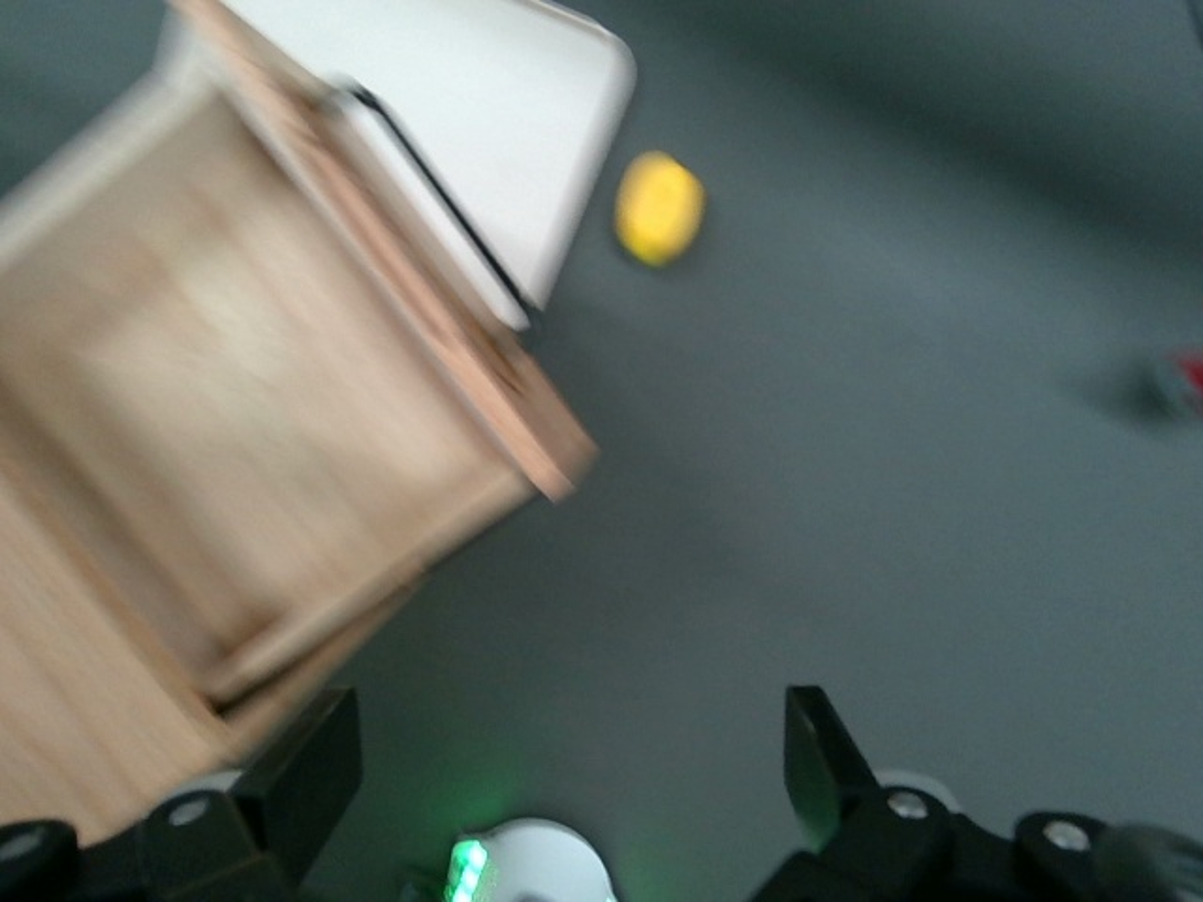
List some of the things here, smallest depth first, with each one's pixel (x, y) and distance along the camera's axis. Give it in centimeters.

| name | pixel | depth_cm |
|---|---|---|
| wooden drawer box | [243, 410] | 42.6 |
| yellow lemon | [660, 205] | 59.7 |
| white tray | [517, 106] | 62.8 |

